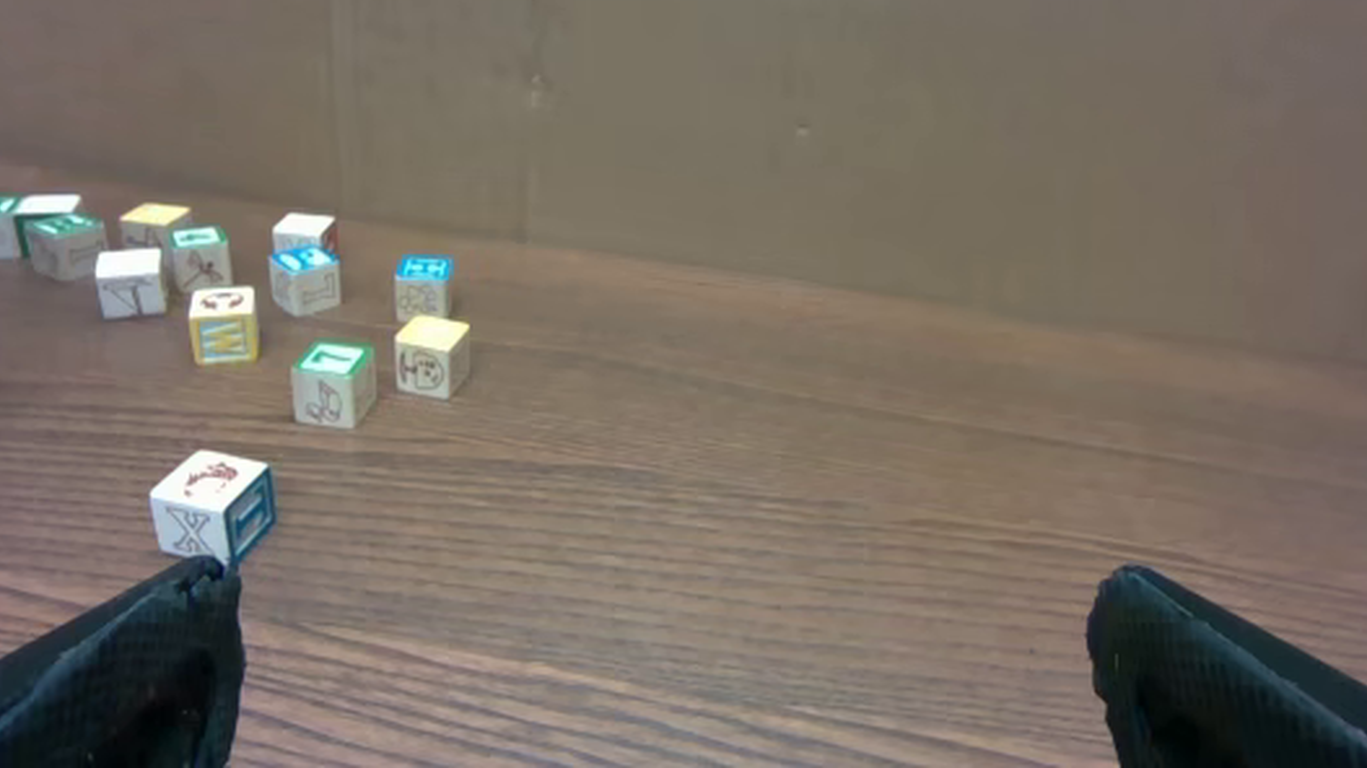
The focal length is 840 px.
Q1. Before I pick it up, is the cream cube located at <429, 343> wider than 2 inches?
A1. No.

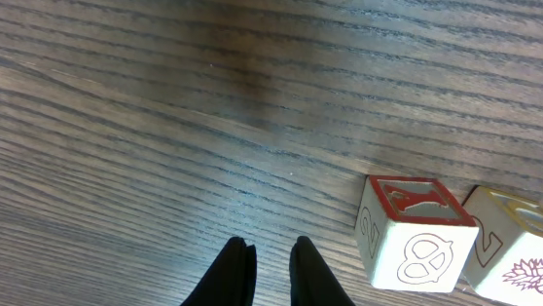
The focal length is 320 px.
Q2. Before I pick it up, is the cube located at <417, 230> wider than 0.7 inches?
A2. Yes.

